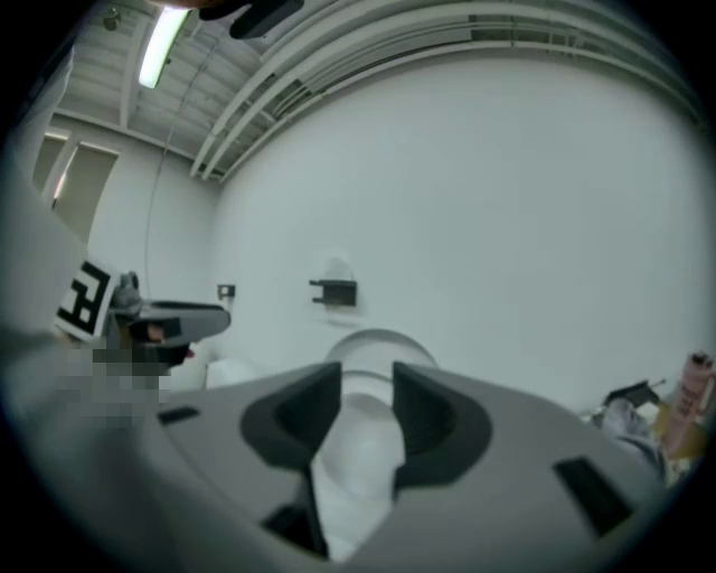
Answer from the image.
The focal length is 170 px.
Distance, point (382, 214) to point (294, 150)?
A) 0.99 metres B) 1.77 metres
A
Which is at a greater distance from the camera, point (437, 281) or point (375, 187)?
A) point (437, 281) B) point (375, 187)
B
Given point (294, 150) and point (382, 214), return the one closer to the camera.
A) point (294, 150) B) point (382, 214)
B
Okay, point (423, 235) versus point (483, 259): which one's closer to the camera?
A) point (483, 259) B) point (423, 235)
A
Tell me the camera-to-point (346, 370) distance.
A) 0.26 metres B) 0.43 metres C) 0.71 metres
B
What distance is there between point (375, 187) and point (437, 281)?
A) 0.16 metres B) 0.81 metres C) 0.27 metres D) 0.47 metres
D
